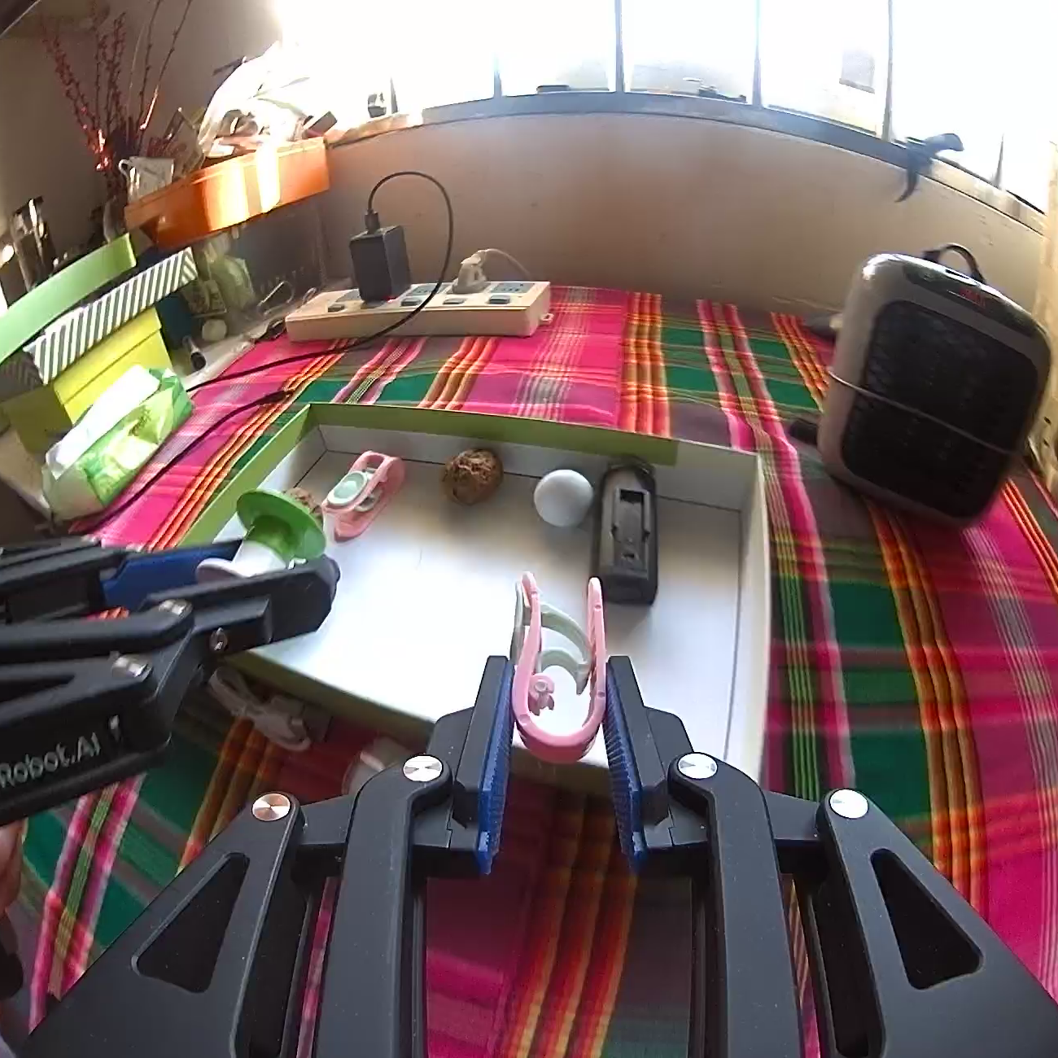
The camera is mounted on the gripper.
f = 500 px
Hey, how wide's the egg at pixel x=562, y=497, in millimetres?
~24 mm

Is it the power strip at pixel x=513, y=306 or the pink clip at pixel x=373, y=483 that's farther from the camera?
the power strip

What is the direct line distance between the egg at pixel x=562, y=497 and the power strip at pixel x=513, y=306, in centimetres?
~22.8 cm

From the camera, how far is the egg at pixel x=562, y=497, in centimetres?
~21.1 cm

